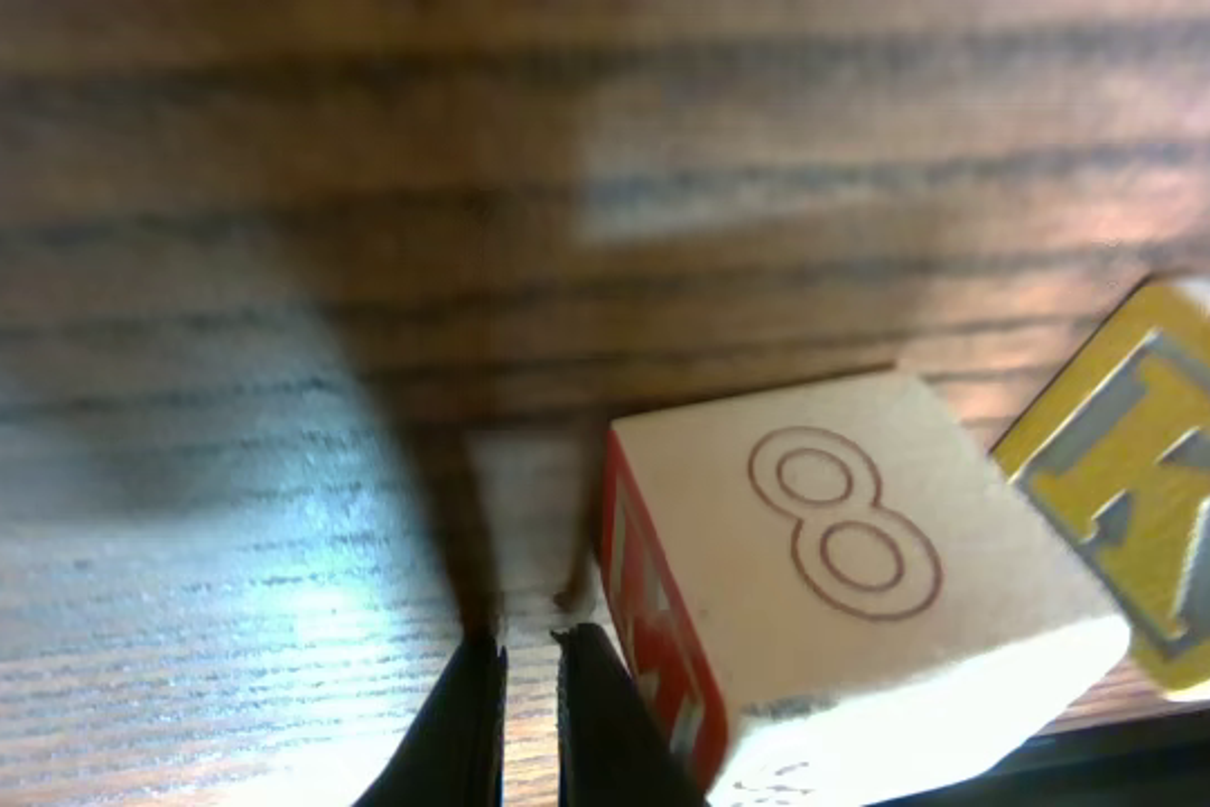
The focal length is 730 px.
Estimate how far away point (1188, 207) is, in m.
0.065
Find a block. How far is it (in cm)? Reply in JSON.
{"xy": [868, 624], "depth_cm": 5.4}
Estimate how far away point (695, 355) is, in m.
0.066
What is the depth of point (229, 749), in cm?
10.4
